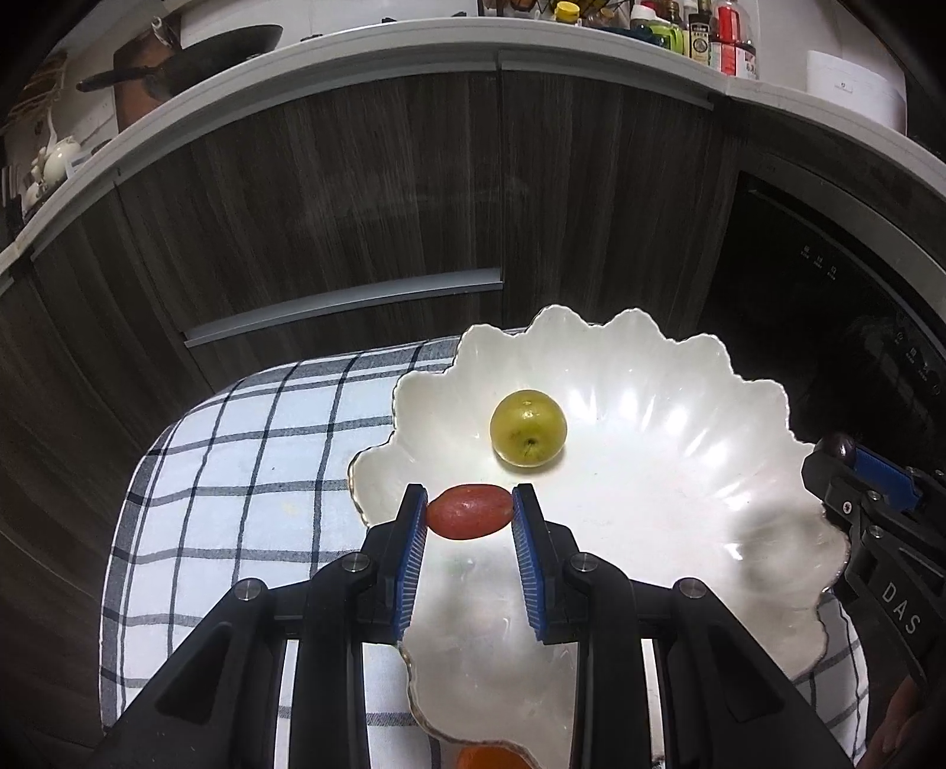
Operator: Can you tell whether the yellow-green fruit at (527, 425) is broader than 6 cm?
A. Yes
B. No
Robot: B. No
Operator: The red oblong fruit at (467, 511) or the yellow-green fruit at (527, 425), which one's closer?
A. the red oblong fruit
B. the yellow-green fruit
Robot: A. the red oblong fruit
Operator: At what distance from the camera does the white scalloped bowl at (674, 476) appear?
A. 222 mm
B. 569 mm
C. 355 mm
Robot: A. 222 mm
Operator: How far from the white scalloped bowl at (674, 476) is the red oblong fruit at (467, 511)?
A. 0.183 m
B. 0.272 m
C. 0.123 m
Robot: A. 0.183 m
